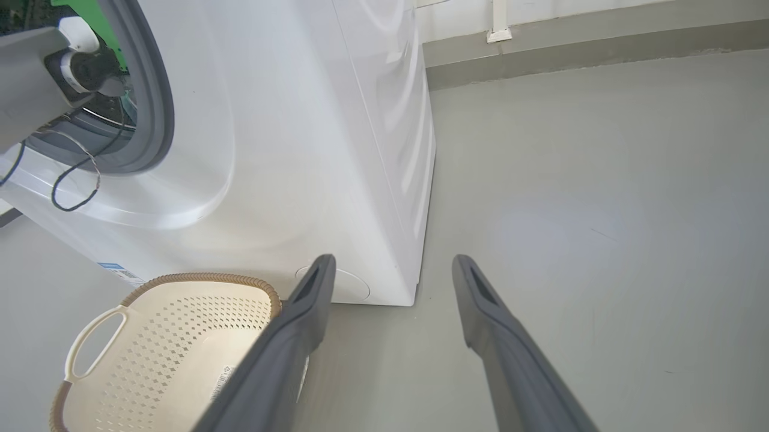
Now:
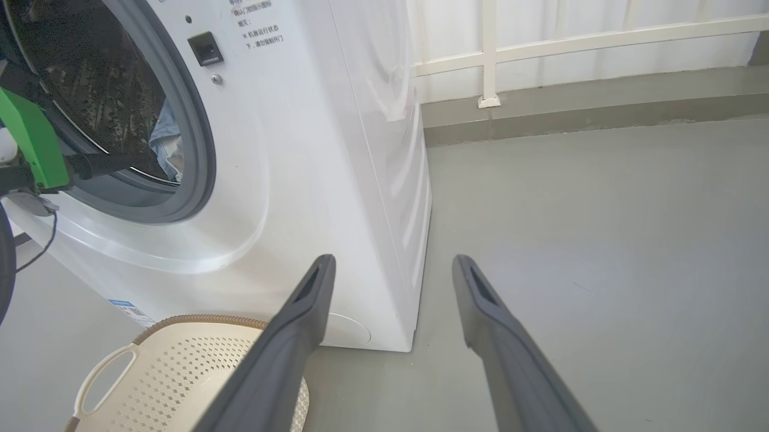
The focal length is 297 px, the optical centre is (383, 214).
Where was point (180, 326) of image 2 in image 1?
[169, 286]
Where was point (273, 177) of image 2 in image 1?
[233, 103]
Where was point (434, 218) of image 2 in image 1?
[438, 166]
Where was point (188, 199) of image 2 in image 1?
[146, 146]
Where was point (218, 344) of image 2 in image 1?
[212, 304]
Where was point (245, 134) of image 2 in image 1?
[193, 48]
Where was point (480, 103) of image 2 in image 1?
[489, 37]
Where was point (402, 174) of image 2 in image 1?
[399, 108]
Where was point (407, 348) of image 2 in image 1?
[409, 302]
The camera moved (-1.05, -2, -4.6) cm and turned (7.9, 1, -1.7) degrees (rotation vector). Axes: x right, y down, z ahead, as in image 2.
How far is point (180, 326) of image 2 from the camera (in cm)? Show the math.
In image 1: (169, 286)
Lens distortion: small
Without the rotation = (169, 286) rotated by (-7.9, -1, 1.7) degrees = (149, 325)
Parallax in x = 149 − 180 = -31 px
Pixels from centre = 149 − 383 = -234 px
Depth = (focal length × move right − pixels from centre × move ahead) / parallax = (297 × (-1.05) − (-234) × (-4.6)) / (-31) = (-311.85 − 1076.4) / (-31) = -1388.25 / (-31) = 44.8 cm
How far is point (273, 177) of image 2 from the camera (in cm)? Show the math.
In image 1: (233, 103)
Lens distortion: small
Without the rotation = (233, 103) rotated by (-7.9, -1, 1.7) degrees = (235, 143)
Parallax in x = 235 − 273 = -38 px
Pixels from centre = 235 − 383 = -148 px
Depth = (focal length × move right − pixels from centre × move ahead) / parallax = (297 × (-1.05) − (-148) × (-4.6)) / (-38) = (-311.85 − 680.8) / (-38) = -992.65 / (-38) = 26.1 cm
